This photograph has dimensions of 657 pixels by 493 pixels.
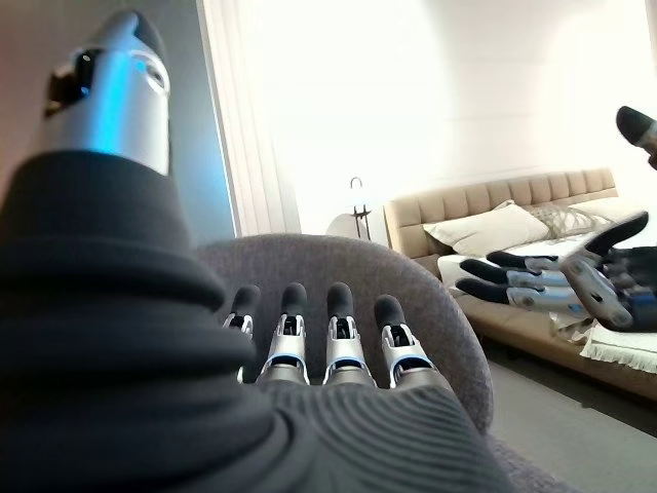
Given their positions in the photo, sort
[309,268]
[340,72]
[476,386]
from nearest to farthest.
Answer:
[476,386] → [309,268] → [340,72]

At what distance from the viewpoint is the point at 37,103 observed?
84.9cm

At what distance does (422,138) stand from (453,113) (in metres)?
0.308

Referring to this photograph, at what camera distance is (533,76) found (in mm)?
2419

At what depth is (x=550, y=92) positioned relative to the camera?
97.02 inches

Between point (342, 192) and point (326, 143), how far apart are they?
317 mm

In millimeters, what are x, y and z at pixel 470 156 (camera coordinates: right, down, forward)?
(1159, -483, 2286)

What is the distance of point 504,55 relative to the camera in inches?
92.61

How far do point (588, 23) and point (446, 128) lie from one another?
60.83 inches

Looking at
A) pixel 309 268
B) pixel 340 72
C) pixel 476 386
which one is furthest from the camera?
pixel 340 72

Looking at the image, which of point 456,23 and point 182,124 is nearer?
point 182,124

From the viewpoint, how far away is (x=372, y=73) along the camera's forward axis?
2.057 metres

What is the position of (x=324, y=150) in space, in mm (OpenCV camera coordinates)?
(113, -460, 1960)

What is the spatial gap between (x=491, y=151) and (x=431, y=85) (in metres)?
0.651

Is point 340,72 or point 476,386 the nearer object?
point 476,386

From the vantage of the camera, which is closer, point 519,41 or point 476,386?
point 476,386

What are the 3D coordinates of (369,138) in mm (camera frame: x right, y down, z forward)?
(401, -557, 2051)

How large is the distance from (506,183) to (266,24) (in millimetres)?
1918

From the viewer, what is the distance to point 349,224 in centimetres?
199.2

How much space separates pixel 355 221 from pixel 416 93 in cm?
95.9

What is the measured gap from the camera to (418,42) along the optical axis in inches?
85.07

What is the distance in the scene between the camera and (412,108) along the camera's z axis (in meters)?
2.149

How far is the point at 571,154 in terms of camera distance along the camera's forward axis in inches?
99.25
